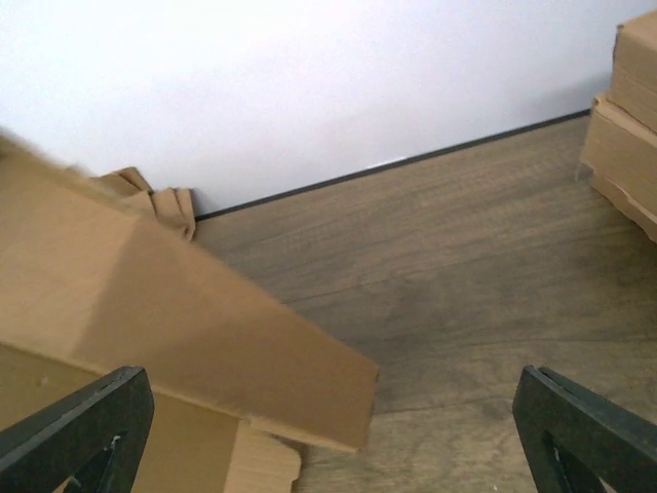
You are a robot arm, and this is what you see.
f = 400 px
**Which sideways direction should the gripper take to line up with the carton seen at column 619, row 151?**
Right.

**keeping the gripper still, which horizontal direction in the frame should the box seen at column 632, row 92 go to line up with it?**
Left.

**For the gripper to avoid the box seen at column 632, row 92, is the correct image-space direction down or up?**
Down.

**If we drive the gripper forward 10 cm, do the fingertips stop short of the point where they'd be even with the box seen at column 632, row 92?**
Yes.

